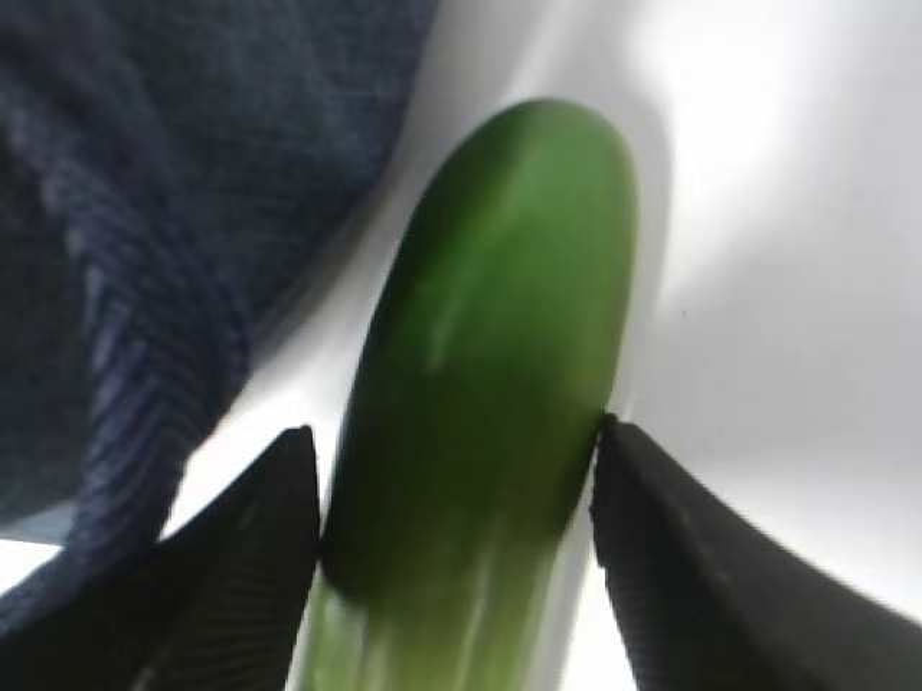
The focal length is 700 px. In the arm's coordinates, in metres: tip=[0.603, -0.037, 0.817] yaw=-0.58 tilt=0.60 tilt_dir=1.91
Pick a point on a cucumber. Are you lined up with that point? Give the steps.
Cucumber: pixel (490, 376)
Spot straight below the gripper: (457, 467)
Gap right in the image ≈ 0.008 m
Gap up in the image ≈ 0.016 m
Image right, in the arm's axes = (cos(yaw), sin(yaw)) = (cos(-0.58), sin(-0.58)) = (0.836, -0.548)
Image up, in the arm's axes = (-sin(yaw), cos(yaw)) = (0.548, 0.836)
Move = gap right * image right + gap up * image up = 0.008 * (0.836, -0.548) + 0.016 * (0.548, 0.836) = (0.015, 0.009) m
Goal = tip + move = (0.603, -0.037) + (0.015, 0.009) = (0.618, -0.028) m
Length of the move = sqrt(0.015^2 + 0.009^2) = 0.017 m
Lined up (within 0.02 m)? 0.017 < 0.02, so yes
